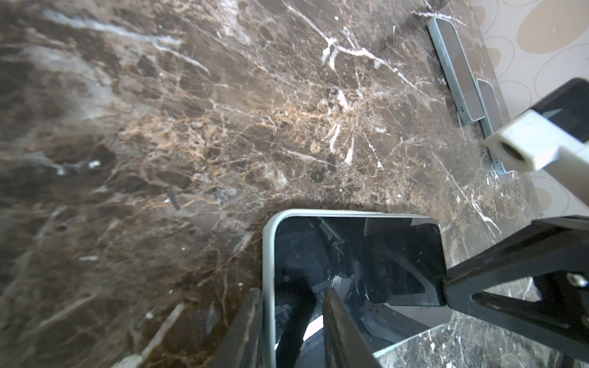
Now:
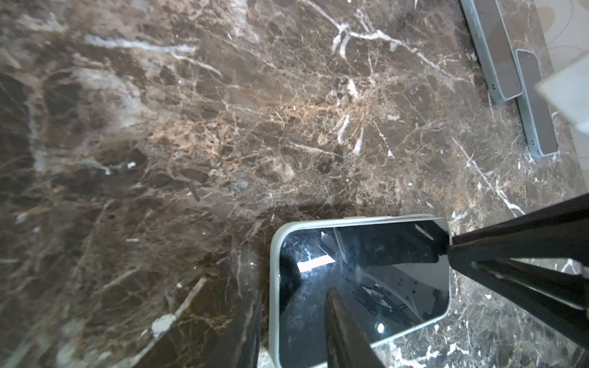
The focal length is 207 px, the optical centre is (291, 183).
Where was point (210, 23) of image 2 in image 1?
[198, 18]
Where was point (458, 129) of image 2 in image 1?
[436, 145]
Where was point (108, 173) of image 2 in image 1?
[61, 173]
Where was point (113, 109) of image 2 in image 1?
[74, 97]
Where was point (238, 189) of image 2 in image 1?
[225, 197]
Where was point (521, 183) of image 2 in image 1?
[490, 198]
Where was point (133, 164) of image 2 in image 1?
[97, 163]
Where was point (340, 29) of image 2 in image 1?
[329, 43]
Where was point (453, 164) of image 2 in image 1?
[435, 178]
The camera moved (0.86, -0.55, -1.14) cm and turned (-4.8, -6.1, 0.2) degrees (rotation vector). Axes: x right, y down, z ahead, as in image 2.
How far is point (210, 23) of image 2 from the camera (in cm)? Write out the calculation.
Match in image 1: (198, 18)
Lens distortion: small, but non-square pixels can throw off triangulation
Estimated depth ≈ 12.3 cm
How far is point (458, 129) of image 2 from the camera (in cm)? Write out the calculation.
Match in image 1: (436, 145)
Lens distortion: small
Corrected for the turn = (436, 145) rotated by (4.8, 6.1, -0.2) degrees = (475, 122)
Shift in x = 475 - 458 = 17 px
Pixels from centre = 475 - 291 = 184 px
Depth = (focal length * move right - pixels from centre * move ahead) / shift = (207 * 0.86 - 184 * (-1.14)) / 17 = (178.02 - (-209.76)) / 17 = 387.78 / 17 = 22.8 cm
